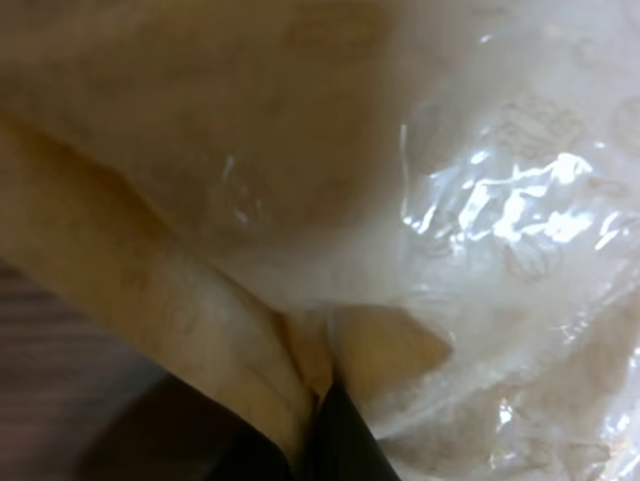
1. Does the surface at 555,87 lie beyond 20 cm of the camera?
no
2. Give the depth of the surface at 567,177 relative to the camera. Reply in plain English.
Roughly 10.7 cm.
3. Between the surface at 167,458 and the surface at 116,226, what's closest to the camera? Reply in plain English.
Closer: the surface at 116,226
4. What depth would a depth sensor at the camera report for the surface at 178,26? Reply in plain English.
It's 8.5 cm away.
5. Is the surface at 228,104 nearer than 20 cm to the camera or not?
yes
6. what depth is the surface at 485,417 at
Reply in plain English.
Roughly 12.9 cm.
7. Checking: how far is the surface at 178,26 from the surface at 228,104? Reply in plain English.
They're about 1.6 cm apart.
